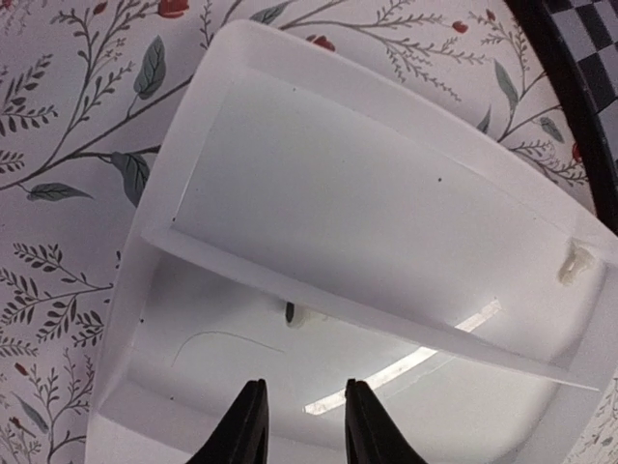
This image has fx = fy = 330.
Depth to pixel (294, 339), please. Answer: 13.8 cm
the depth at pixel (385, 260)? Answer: 14.0 cm
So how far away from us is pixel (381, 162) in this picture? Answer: 13.7 cm
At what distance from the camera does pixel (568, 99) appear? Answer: 14.0 cm
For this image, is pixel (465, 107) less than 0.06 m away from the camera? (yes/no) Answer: no
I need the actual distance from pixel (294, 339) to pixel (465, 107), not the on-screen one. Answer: 13.6 cm
